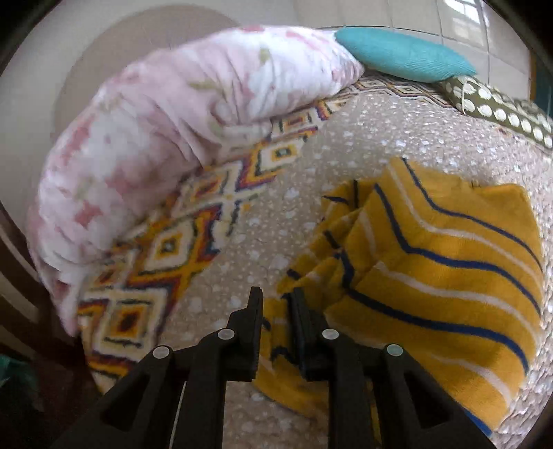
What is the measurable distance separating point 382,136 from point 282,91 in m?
0.21

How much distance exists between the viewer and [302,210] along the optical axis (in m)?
0.24

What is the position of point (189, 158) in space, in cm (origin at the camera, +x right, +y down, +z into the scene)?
(-15.4, -14.8, 35.6)

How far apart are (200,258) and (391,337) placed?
0.724 feet

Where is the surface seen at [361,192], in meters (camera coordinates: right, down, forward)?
(0.097, -0.050, 0.216)

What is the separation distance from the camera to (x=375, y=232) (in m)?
0.15

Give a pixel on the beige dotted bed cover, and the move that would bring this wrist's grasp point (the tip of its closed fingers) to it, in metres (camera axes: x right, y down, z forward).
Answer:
(380, 138), offset (0.179, -0.202, 0.164)

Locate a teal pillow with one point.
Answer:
[401,55]

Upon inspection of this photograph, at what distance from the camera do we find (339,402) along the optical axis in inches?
1.70

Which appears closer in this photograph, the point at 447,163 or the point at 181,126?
the point at 447,163

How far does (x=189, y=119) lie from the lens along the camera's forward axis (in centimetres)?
27.7

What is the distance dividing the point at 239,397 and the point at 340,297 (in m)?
0.12

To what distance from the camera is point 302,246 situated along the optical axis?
0.21 meters

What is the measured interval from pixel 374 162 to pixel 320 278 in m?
0.21

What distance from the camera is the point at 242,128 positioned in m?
0.34

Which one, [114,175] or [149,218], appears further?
[149,218]

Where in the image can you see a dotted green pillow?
(501, 107)

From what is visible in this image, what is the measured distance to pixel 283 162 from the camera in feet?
1.06

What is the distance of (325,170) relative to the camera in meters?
0.28

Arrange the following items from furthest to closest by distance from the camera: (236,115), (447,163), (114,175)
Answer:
(236,115)
(114,175)
(447,163)
